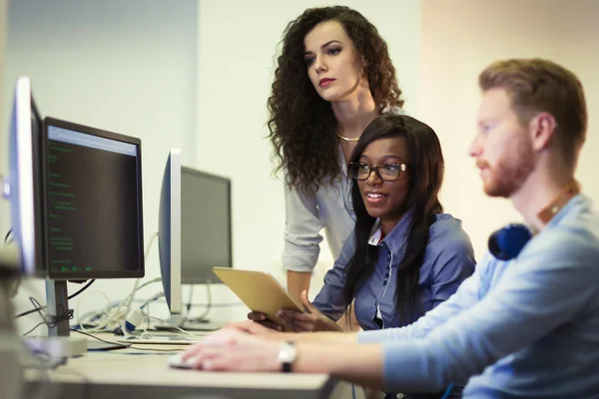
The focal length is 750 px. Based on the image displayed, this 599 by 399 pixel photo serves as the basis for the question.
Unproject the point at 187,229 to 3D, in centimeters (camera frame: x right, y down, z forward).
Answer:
(-41, 11, 274)

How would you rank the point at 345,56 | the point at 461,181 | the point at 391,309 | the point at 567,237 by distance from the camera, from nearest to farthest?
the point at 567,237 < the point at 391,309 < the point at 345,56 < the point at 461,181

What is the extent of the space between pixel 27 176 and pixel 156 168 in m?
2.35

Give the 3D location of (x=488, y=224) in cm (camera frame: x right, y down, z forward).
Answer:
(91, 12, 359)

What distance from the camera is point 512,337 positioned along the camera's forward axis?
1.22 meters

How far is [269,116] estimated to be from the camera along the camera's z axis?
3.32 m

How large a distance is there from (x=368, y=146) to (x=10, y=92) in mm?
2558

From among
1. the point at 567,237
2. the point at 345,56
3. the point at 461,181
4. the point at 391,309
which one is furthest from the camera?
the point at 461,181

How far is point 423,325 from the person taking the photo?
161 cm

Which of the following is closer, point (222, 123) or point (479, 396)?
point (479, 396)

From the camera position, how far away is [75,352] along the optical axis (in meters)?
1.58

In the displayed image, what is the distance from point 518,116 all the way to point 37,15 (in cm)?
337

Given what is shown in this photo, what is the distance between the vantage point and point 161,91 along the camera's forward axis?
392cm

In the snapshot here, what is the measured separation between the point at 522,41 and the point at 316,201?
154cm

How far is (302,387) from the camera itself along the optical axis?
1.11 m

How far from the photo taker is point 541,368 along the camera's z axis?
51.1 inches

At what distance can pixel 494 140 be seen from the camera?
53.4 inches

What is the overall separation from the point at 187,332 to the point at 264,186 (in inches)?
52.9

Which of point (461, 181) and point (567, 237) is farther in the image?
point (461, 181)

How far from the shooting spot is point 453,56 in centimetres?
367

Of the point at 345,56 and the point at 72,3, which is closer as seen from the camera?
the point at 345,56

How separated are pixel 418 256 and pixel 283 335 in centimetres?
52

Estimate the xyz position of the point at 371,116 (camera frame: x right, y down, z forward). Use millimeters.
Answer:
(266, -306, 2748)
